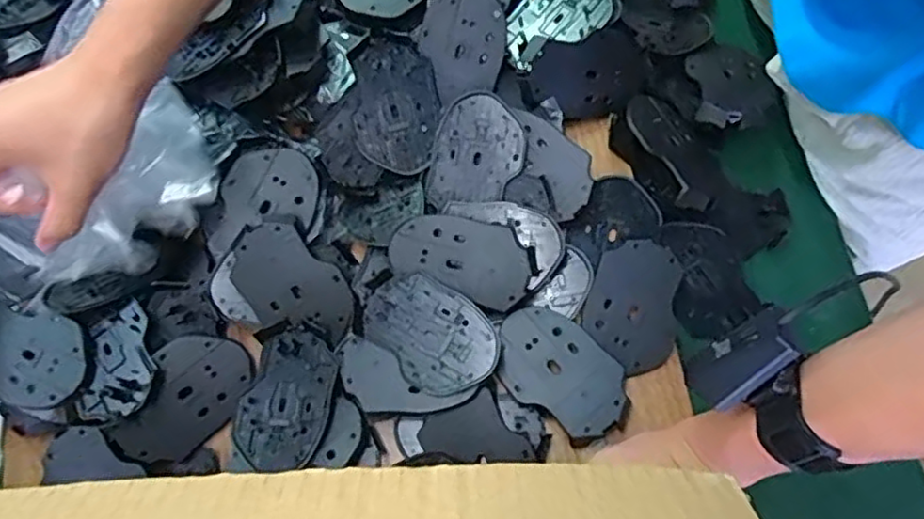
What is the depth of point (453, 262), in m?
0.52
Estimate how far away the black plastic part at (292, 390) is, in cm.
51.0
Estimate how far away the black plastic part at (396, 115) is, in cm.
56.7
